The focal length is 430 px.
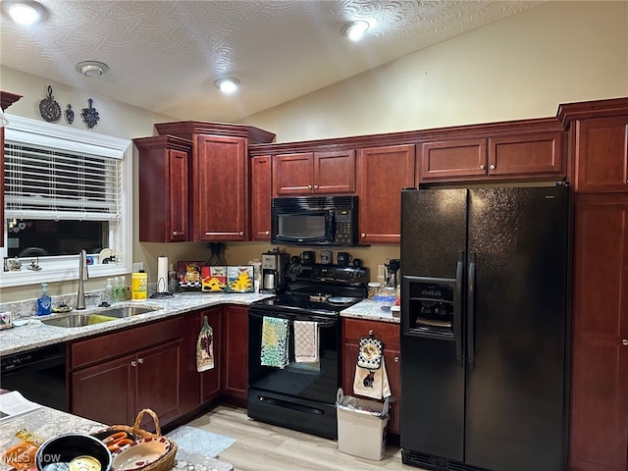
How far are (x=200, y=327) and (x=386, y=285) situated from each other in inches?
59.6

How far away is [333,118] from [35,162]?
2.33 m

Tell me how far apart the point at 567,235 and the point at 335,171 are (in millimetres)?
1765

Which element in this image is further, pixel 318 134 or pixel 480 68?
pixel 318 134

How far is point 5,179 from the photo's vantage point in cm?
287

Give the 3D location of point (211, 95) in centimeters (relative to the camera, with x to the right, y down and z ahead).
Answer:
(-88, -120, 369)

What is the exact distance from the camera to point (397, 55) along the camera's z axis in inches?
138

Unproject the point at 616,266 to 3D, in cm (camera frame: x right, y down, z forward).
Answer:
(169, 17, 240)

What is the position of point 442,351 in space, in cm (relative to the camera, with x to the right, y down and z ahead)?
(79, 72, 264)

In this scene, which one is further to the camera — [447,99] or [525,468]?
[447,99]

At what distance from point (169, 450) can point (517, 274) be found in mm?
2108

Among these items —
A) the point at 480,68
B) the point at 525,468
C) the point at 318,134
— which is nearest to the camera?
the point at 525,468

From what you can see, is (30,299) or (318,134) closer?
(30,299)

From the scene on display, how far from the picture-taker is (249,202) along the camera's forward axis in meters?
3.87

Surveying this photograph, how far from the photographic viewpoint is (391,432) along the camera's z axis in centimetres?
296

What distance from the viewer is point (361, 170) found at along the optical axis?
134 inches

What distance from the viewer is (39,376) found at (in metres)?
2.27

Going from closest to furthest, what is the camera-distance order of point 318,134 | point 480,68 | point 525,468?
point 525,468 < point 480,68 < point 318,134

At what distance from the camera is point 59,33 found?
2.47 metres

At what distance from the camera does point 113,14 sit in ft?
7.79

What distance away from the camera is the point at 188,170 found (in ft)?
12.2

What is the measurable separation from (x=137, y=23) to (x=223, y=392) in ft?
9.15

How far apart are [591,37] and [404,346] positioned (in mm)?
2438
